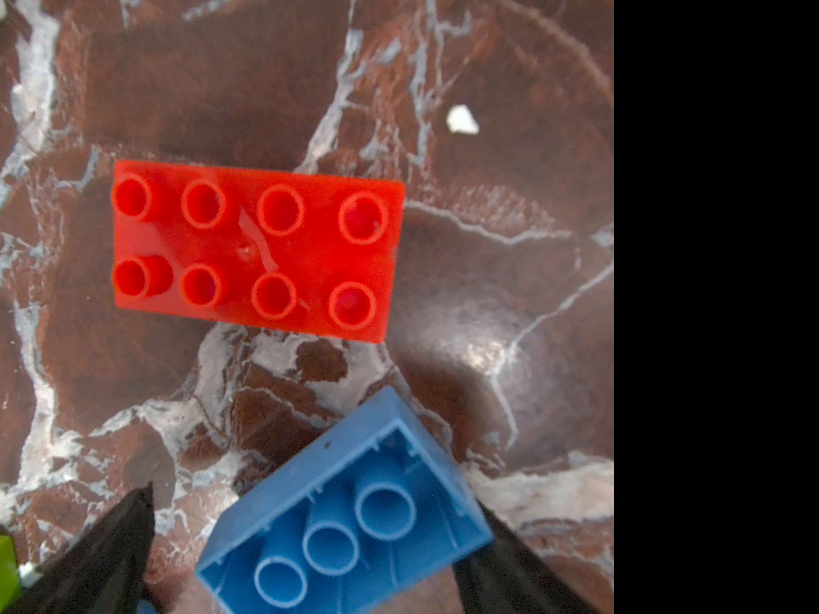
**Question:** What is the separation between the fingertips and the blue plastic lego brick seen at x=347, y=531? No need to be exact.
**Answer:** Around 2 cm, I'd say.

